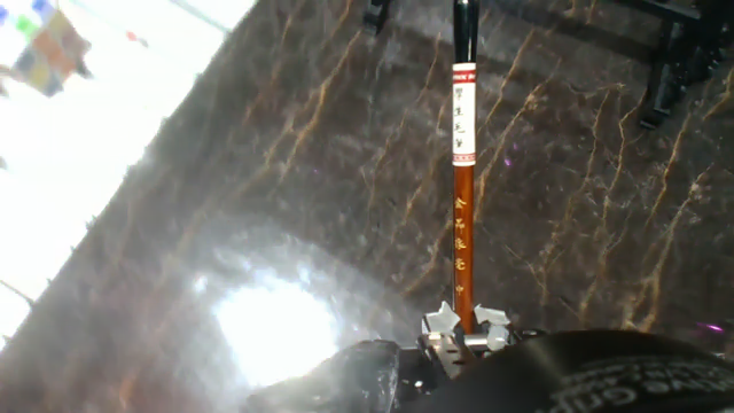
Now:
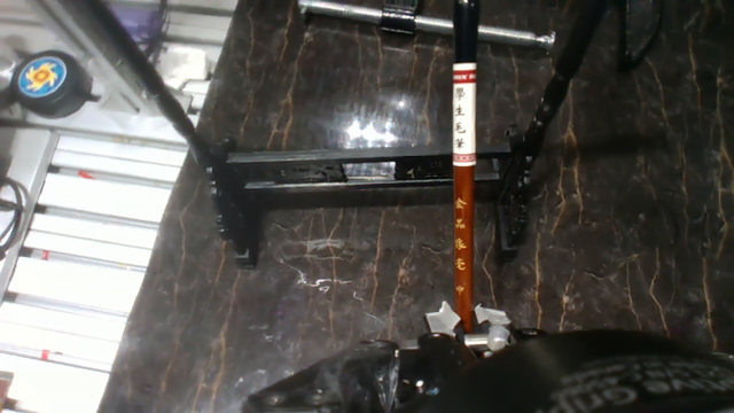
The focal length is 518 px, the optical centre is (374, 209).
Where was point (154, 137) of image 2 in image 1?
out of view
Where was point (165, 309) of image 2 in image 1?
[223, 101]
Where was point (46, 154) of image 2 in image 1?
out of view
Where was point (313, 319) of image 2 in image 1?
[374, 146]
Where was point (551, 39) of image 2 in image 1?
out of view
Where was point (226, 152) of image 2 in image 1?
out of view
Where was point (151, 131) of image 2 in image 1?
out of view
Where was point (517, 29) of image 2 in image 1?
out of view
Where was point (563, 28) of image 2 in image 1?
out of view
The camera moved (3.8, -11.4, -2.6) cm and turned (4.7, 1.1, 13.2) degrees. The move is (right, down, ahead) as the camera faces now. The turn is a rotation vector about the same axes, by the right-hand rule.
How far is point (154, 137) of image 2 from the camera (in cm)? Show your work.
In image 1: out of view, so can't triangulate
Depth ~ 54.9 cm
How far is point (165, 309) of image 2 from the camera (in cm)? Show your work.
In image 1: (223, 101)
Lens distortion: small
Without the rotation = (223, 101) rotated by (-4.7, -1.1, -13.2) degrees = (198, 182)
Disparity in y = 182 - 309 = -127 px
Pixels from centre = 182 - 209 = -27 px
Depth = (focal length * move down - pixels from centre * move ahead) / disparity = (518 * (-11.4) - (-27) * (-2.6)) / (-127) = (-5905.2 - 70.2) / (-127) = -5975.4 / (-127) = 47.1 cm
